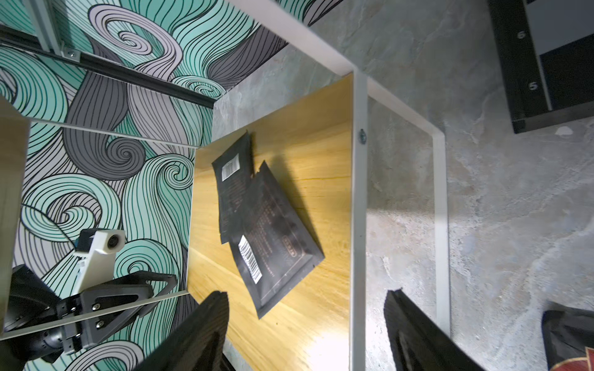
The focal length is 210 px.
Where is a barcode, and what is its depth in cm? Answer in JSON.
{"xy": [244, 245], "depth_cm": 18.2}
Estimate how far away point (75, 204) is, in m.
0.557
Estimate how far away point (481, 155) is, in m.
0.197
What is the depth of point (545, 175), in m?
0.168
